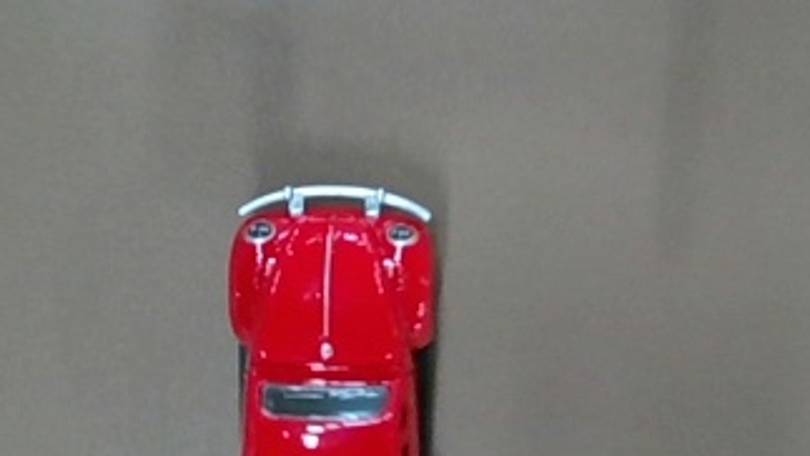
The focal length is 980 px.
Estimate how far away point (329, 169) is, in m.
0.226
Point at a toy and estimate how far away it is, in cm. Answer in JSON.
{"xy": [332, 261], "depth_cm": 20.7}
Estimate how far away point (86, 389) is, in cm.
23.2
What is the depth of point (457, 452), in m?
0.238
